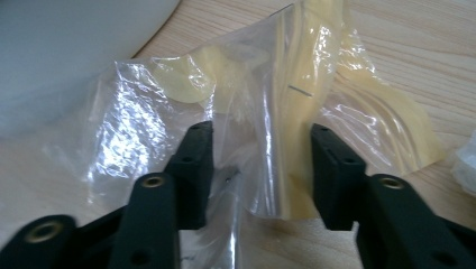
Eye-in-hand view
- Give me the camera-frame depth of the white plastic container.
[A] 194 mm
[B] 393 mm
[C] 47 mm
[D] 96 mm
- D
